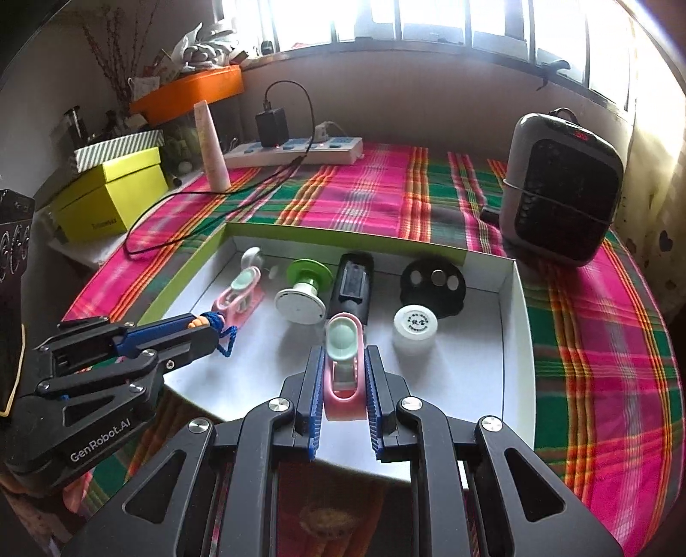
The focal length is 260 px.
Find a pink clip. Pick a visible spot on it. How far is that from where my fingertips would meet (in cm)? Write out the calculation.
Where the fingertips would meet: pixel (343, 360), depth ≈ 12.9 cm
Pink clip: pixel (344, 403), depth ≈ 9.8 cm
Forward = object depth - fingertip depth = 9.8 - 12.9 = -3.1 cm
Right of the fingertips ≈ 0.0 cm
Down from the fingertips ≈ 1.0 cm
Straight-line distance = √(forward² + right² + down²) = √((-3.1)² + 0.0² + 1.0²) = 3.3 cm
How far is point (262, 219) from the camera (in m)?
0.276
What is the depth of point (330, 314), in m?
0.161
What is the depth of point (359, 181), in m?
0.326
